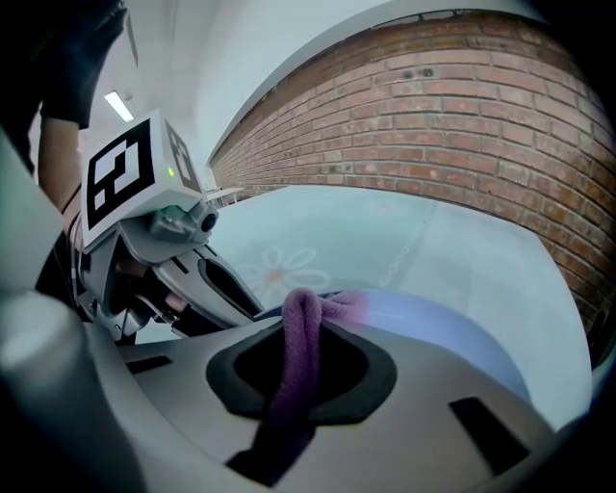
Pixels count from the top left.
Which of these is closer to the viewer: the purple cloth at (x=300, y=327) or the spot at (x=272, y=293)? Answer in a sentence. The purple cloth at (x=300, y=327) is nearer the lens.
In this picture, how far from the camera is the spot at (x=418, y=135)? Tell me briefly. 0.346 metres.
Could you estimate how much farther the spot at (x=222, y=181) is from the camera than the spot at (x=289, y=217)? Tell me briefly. By about 2.214 metres.
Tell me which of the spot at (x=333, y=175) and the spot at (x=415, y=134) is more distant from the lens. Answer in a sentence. The spot at (x=333, y=175) is further away.
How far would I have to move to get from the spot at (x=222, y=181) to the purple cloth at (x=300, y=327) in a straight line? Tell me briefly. Just about 3.381 metres.
